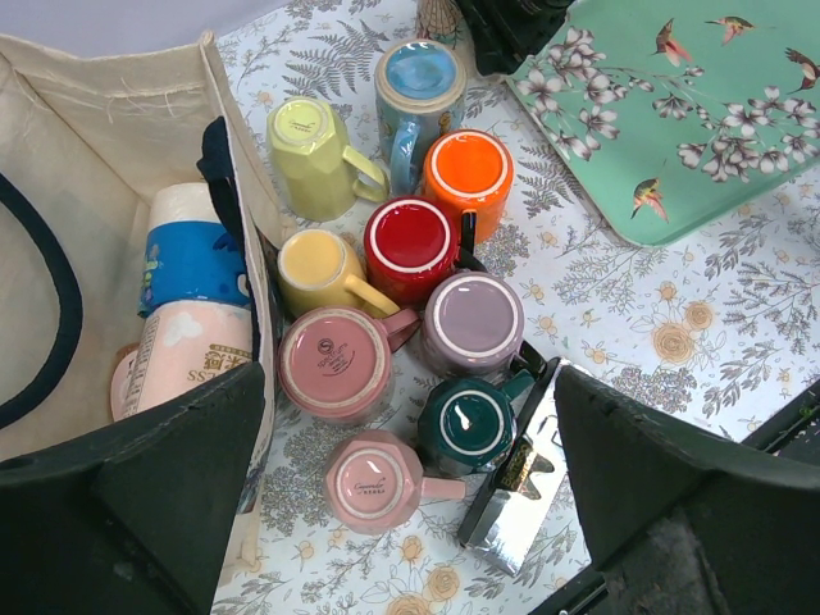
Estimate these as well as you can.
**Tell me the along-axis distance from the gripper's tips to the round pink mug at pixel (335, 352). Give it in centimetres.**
13.8 centimeters ahead.

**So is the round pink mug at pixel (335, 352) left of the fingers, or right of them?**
Easy: left.

